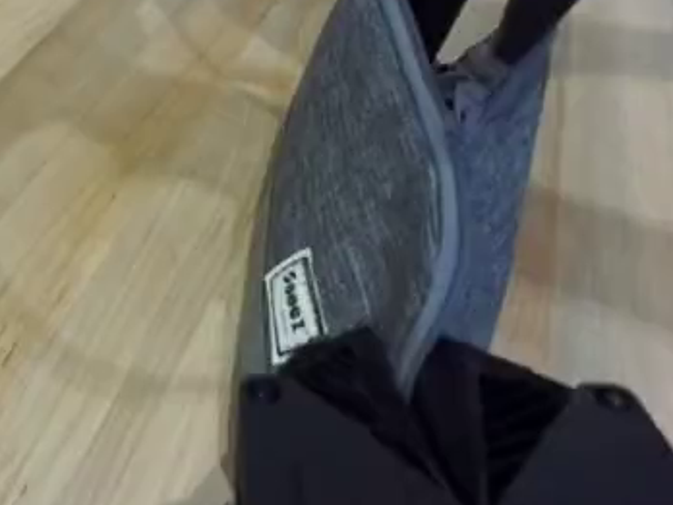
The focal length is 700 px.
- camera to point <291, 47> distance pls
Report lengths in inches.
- I'd say 16.0 in.
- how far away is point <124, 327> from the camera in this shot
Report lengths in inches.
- Somewhere near 9.9 in.
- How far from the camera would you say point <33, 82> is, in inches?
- It's about 12.7 in away.
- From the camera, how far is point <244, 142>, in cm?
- Depth: 34.0 cm.
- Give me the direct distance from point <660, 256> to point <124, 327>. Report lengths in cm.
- They're about 26.9 cm apart.
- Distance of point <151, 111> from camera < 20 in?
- yep
